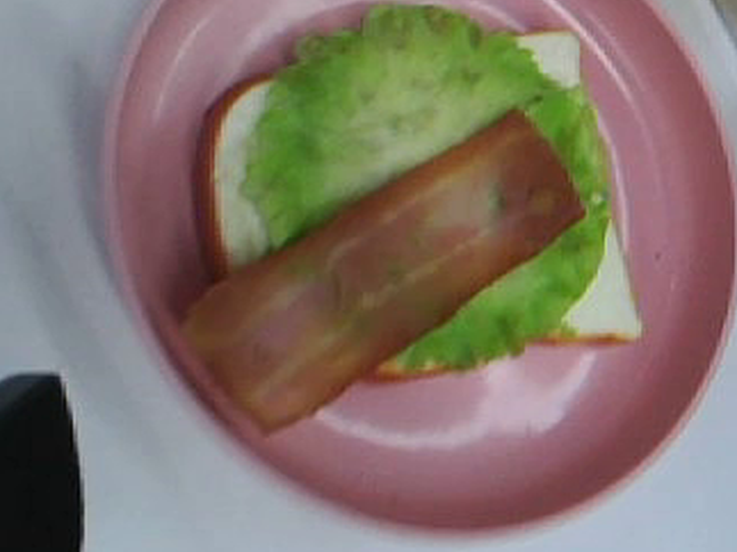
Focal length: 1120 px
The range from the camera to the spot at pixel 306,176 is 33cm.
From the spot at pixel 306,176 to the spot at pixel 368,158 it is 2cm.
The camera depth at the spot at pixel 108,165 is 31cm.
The depth of the spot at pixel 172,135 is 34cm.
Looking through the camera, the spot at pixel 459,106 is about 35cm away.
